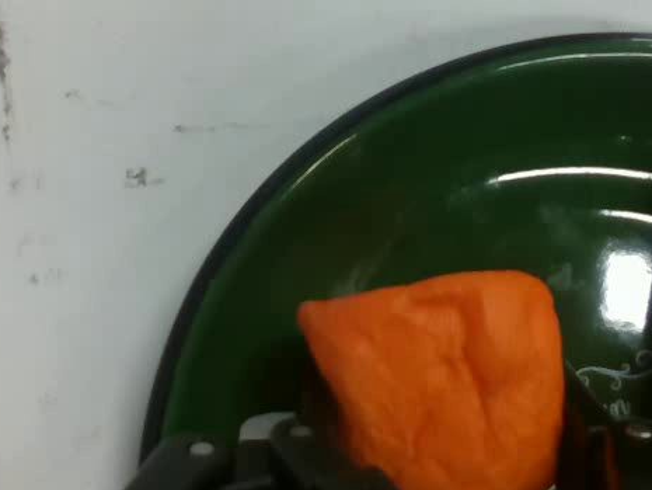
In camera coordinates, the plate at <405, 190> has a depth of 0.22 meters.
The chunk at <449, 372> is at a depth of 0.16 meters.
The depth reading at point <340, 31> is 0.25 meters.
